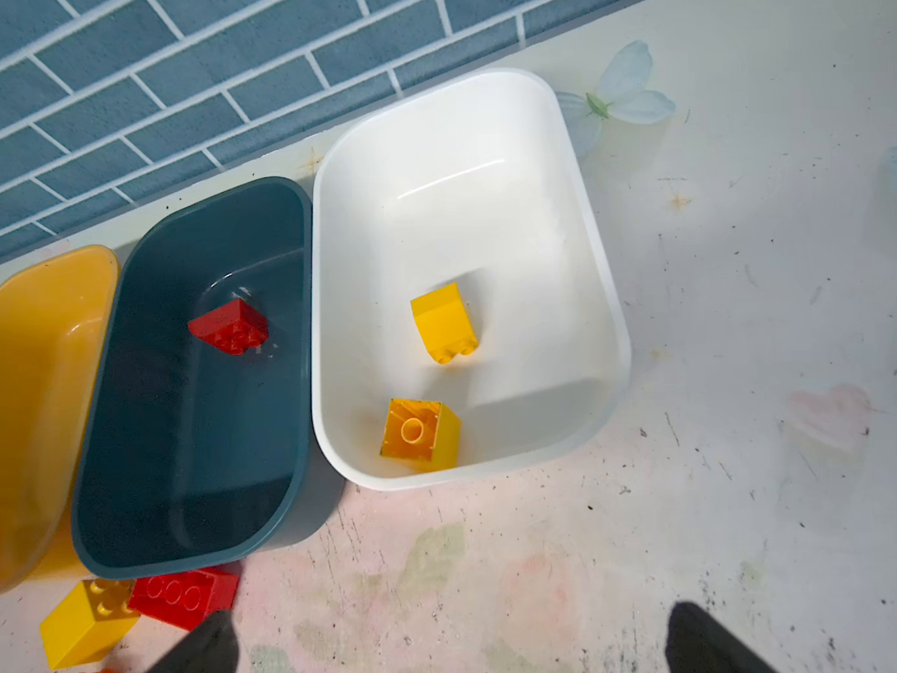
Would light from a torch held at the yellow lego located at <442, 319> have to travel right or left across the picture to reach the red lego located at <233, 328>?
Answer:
Left
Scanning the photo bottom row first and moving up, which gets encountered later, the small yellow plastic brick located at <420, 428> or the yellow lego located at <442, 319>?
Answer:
The yellow lego
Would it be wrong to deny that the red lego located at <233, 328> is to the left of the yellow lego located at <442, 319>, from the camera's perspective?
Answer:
Yes
